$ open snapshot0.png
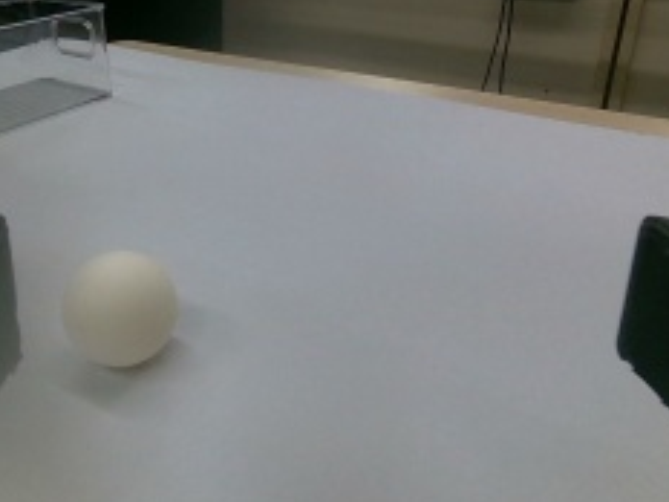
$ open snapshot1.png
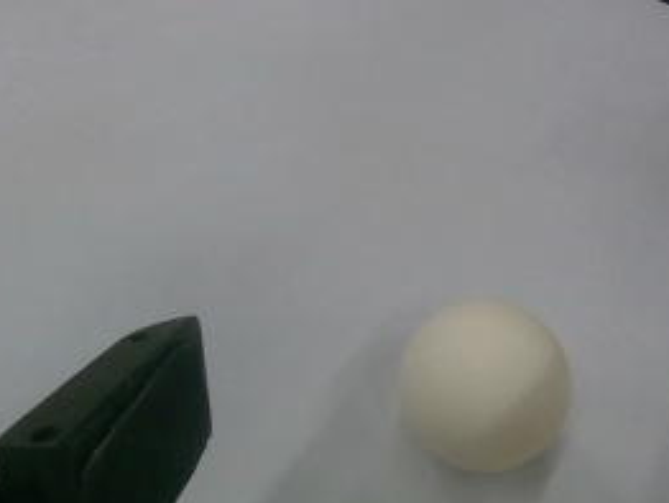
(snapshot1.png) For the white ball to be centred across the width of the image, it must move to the left.
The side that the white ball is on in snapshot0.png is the left.
